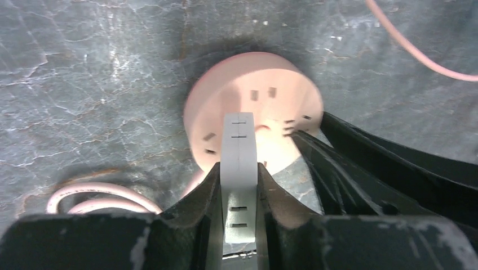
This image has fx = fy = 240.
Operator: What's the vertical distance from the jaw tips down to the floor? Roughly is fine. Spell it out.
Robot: six centimetres
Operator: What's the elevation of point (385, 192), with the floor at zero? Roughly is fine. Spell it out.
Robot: ten centimetres
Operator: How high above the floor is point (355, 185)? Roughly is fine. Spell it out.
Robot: nine centimetres
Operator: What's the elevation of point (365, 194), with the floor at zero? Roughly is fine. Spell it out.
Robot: nine centimetres
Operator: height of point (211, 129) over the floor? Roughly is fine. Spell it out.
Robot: three centimetres
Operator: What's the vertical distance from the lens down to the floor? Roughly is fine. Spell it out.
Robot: seventeen centimetres
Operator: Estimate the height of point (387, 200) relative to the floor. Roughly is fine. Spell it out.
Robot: ten centimetres
